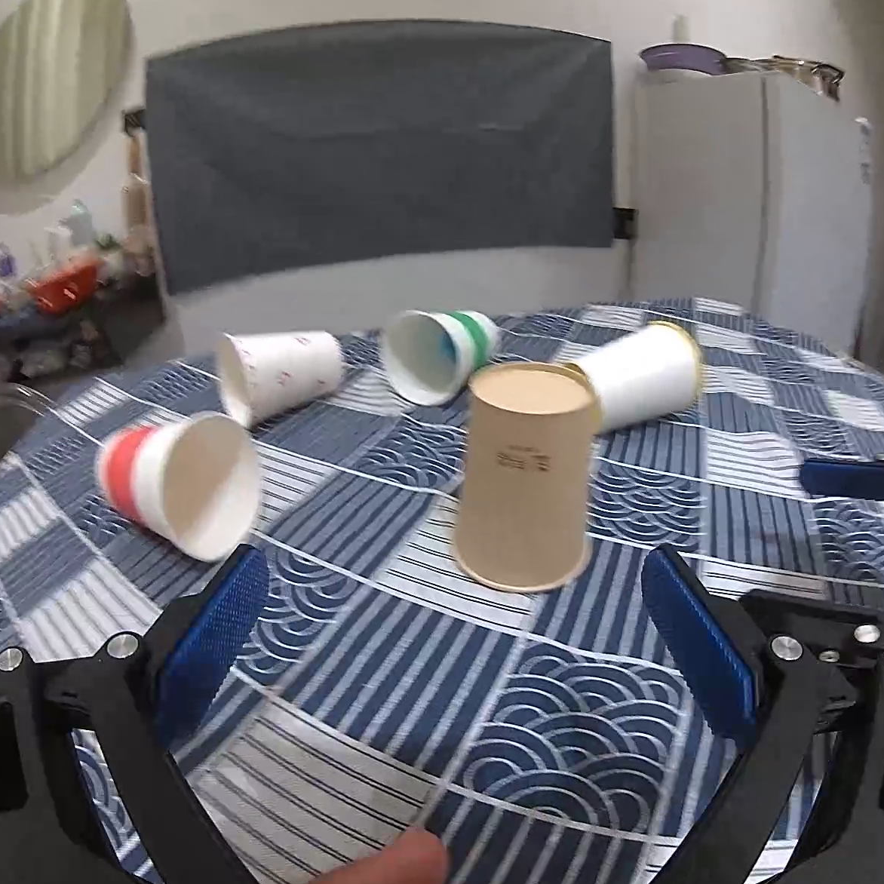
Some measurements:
Give an estimate of the overall length of the tan paper cup near 523,507.
Answer:
Roughly 4.1 inches.
Ignore everything else; how wide is the tan paper cup near 523,507?
Answer:
Roughly 2.0 inches.
Which is nearer to the camera, would you say: the white fridge or the tan paper cup near 523,507?
Answer:
The tan paper cup.
What distance separates the tan paper cup near 523,507 from the white fridge near 753,197?
Answer:
Roughly 37.0 inches.
